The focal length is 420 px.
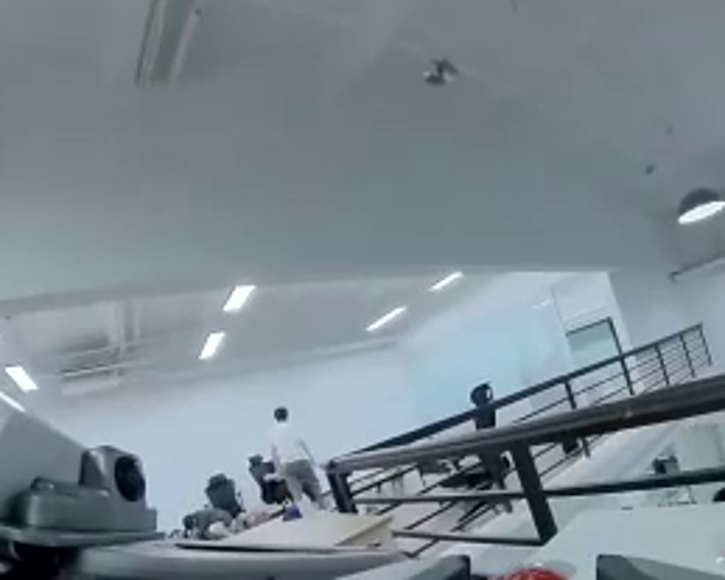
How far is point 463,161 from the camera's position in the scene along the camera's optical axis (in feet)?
12.071

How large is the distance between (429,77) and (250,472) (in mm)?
6413

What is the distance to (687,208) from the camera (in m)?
3.324

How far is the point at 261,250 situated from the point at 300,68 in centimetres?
128.3

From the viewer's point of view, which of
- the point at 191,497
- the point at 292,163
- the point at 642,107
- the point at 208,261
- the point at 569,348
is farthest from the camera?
the point at 191,497

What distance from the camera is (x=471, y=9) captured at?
2709 mm

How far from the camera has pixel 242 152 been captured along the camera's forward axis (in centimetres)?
291.4

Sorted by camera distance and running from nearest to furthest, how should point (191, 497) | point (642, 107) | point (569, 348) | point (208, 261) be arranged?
point (208, 261) < point (642, 107) < point (569, 348) < point (191, 497)

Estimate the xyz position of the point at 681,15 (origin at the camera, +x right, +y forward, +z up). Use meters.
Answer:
(2.330, 2.585, 2.435)

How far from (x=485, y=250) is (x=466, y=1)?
6.405 ft

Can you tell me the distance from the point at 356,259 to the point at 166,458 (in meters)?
5.476

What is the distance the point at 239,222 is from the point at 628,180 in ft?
14.838

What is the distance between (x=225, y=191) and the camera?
2821 millimetres

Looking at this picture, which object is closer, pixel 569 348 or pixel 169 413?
pixel 569 348

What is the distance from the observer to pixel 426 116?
3567mm

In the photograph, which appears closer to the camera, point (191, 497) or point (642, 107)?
point (642, 107)

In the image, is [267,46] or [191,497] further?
[191,497]

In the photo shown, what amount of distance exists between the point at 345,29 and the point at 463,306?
4.755 m

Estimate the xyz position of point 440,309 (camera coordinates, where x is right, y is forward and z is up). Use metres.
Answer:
(1.264, 7.058, -0.311)

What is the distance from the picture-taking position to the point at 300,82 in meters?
3.116

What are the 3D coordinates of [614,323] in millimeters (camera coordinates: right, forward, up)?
(3223, 4856, -376)

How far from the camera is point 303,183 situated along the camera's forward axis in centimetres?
304.6

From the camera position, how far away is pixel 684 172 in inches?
177.74
